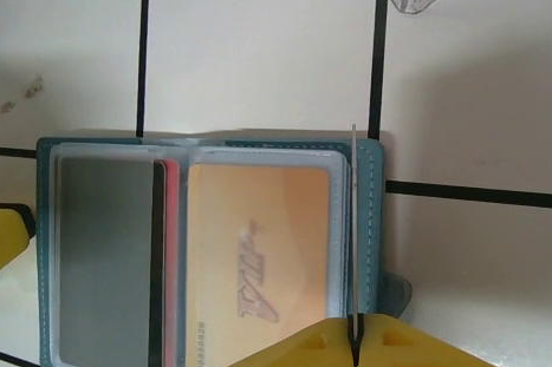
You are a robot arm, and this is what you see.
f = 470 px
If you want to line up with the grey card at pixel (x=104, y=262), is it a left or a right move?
Left
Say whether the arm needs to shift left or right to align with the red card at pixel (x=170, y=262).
Left
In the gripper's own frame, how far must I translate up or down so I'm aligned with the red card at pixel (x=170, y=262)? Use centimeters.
Down: 3.3 cm
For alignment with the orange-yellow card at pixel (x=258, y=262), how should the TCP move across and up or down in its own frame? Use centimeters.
Left: 3.1 cm, down: 2.3 cm
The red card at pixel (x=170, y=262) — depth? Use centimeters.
17.0 cm
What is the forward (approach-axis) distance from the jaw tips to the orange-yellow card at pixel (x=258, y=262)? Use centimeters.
5.7 cm
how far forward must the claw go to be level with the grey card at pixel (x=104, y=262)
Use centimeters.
7.9 cm
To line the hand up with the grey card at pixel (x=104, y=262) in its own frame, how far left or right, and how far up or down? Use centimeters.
Left: 9.7 cm, down: 4.1 cm
